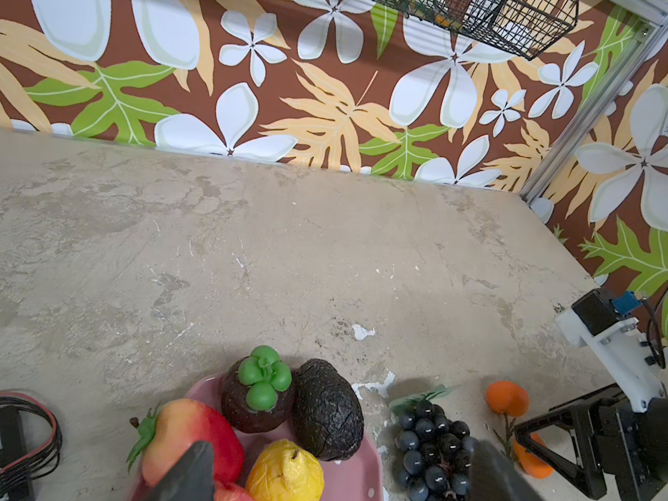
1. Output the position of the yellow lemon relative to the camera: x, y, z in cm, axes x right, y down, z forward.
(-4.0, 14.8, 25.5)
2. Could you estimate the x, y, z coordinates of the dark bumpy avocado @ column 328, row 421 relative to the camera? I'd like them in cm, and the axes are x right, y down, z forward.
(-1.1, 12.4, 29.2)
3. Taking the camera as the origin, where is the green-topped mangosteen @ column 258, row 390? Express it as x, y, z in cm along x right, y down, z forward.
(-6.4, 9.7, 28.4)
